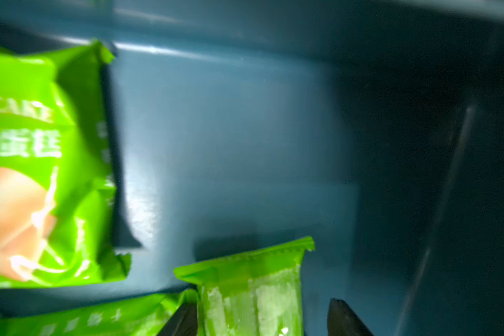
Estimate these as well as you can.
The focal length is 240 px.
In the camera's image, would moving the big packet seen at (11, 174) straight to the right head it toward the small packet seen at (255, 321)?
yes

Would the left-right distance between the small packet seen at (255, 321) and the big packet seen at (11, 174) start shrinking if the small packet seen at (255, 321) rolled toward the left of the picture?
yes

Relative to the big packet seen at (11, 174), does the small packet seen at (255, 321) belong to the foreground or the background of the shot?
the background

